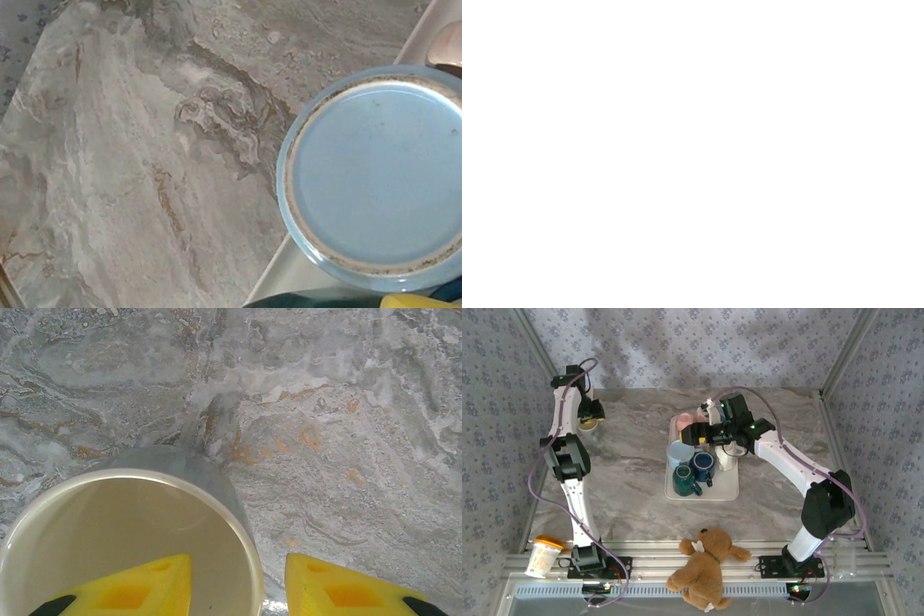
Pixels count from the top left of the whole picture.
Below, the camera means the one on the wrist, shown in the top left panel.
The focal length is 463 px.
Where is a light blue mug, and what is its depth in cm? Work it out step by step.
Pixel: (394, 174)
Endpoints: (351, 75), (445, 282)
Size in the image = √((445 - 351)² + (282 - 75)²) = 227 px
Real size ≈ 9.9 cm
Depth = focal length × real size / size in the image = 463 × 9.9 / 227 = 20.2 cm
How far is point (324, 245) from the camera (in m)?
0.213
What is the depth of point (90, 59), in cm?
53.5
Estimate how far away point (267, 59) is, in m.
0.366
